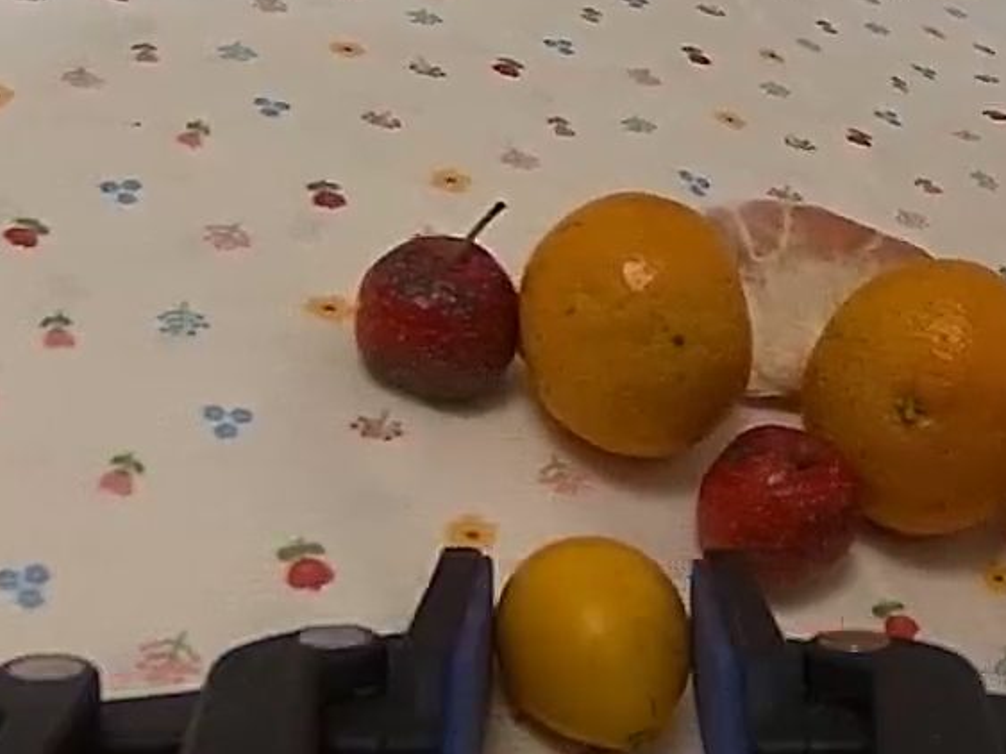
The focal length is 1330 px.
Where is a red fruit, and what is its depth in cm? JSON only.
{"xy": [431, 302], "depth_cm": 19.7}
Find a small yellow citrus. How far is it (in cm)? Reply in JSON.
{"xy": [590, 617], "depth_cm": 14.5}
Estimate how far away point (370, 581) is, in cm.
17.3
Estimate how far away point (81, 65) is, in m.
0.247
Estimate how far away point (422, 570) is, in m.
0.177
